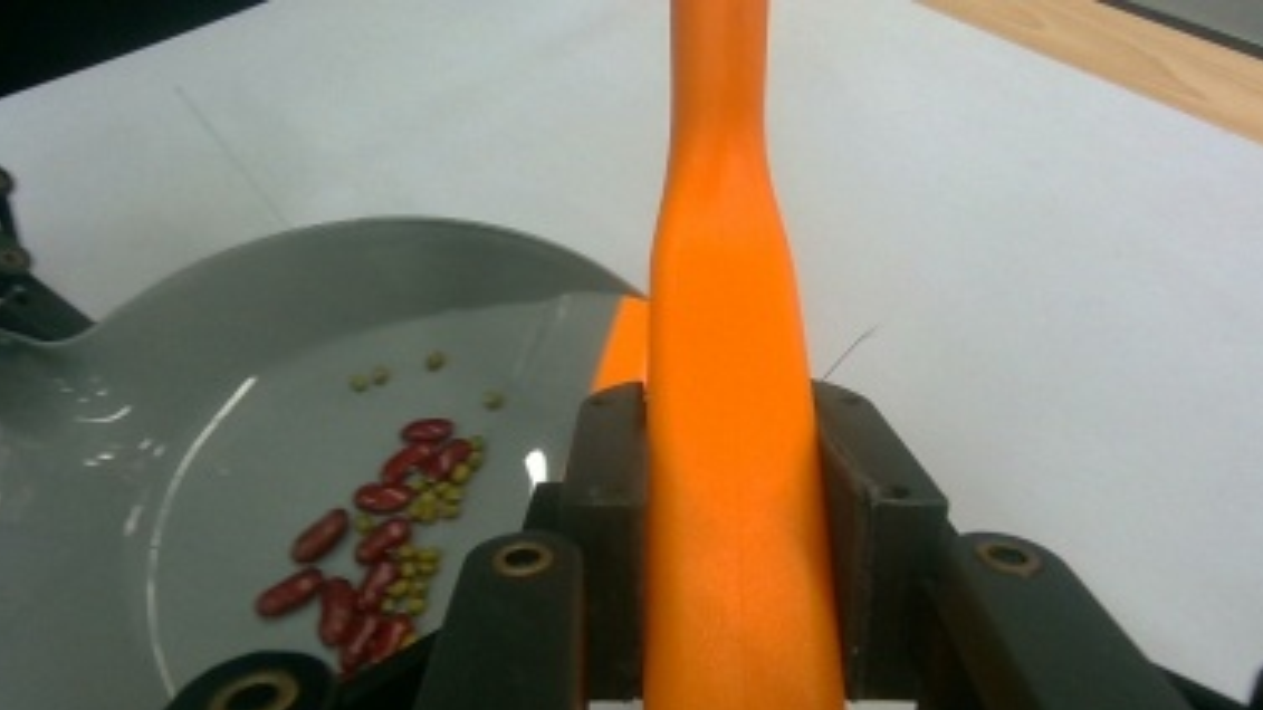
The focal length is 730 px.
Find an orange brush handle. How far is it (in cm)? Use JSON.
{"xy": [742, 691], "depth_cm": 7.4}
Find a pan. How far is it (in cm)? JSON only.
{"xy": [195, 427], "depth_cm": 22.5}
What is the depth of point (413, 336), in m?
0.24
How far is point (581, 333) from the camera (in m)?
0.24
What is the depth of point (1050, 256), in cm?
24.7
